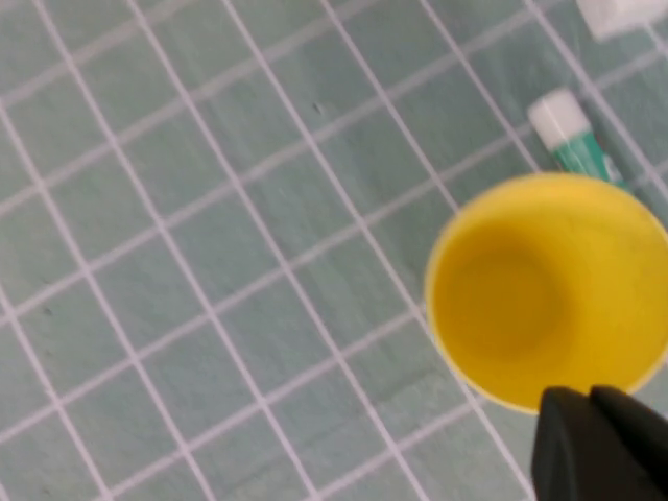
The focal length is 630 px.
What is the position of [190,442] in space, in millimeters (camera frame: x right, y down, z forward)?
(-61, 83, 288)

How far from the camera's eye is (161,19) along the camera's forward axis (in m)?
0.315

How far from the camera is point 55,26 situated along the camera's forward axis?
0.316 m

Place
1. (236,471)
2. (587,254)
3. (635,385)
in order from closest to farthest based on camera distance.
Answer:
(635,385), (587,254), (236,471)

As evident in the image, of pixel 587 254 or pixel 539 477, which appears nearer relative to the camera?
pixel 539 477

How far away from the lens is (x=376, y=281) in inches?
11.55

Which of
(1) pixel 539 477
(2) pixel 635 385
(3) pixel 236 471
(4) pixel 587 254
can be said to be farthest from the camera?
(3) pixel 236 471

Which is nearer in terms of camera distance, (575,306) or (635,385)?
(635,385)

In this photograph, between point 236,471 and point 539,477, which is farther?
point 236,471

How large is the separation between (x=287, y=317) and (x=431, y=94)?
128 millimetres

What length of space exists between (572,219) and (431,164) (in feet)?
0.267

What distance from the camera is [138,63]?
0.313 metres

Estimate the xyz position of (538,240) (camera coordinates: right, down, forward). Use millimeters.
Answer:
(91, -8, 272)

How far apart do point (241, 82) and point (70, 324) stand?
0.463 ft

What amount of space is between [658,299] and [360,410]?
0.132m

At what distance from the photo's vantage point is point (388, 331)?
29.0 cm

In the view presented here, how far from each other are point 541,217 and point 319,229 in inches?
3.95

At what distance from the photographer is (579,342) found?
257 millimetres

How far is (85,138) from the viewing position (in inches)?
12.14

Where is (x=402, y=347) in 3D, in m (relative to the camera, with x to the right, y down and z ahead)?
(0.035, 0.040, 0.289)

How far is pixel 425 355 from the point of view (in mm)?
288

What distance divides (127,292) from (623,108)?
25.0 centimetres

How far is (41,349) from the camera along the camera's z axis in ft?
0.971
